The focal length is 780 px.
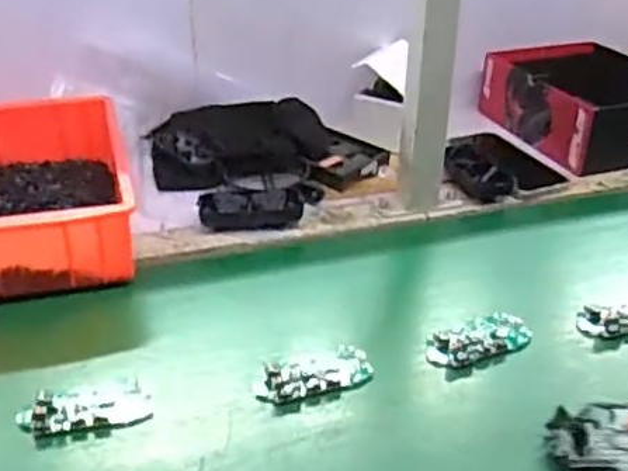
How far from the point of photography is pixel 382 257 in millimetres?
823

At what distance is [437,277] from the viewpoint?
803 mm

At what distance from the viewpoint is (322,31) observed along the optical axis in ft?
3.361

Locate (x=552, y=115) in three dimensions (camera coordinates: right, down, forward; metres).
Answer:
(0.306, -0.153, 1.001)

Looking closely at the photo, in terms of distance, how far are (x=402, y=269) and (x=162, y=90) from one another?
1.325 ft

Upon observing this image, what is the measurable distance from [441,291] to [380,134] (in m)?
0.290

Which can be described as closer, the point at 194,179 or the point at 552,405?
the point at 552,405

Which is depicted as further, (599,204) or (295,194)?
(599,204)

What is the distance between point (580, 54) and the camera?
1176mm

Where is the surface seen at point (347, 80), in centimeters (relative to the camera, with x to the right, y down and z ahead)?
(4.5, -20.7, 105.0)

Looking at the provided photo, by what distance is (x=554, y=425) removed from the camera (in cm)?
60.0

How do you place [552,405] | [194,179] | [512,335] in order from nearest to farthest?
[552,405] < [512,335] < [194,179]

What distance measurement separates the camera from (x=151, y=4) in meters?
0.955

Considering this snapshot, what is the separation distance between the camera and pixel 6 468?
1.837 feet

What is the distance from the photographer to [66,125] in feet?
3.077

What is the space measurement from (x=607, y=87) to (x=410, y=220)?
457 millimetres

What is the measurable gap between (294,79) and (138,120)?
0.689 feet

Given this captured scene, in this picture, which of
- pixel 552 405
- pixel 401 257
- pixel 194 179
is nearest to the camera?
pixel 552 405

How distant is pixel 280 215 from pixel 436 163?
0.183 meters

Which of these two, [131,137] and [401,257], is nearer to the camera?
[401,257]

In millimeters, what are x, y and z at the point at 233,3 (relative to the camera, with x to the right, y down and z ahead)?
(-100, -288, 977)

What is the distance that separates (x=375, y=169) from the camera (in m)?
0.940

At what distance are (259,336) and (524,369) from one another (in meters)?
0.234
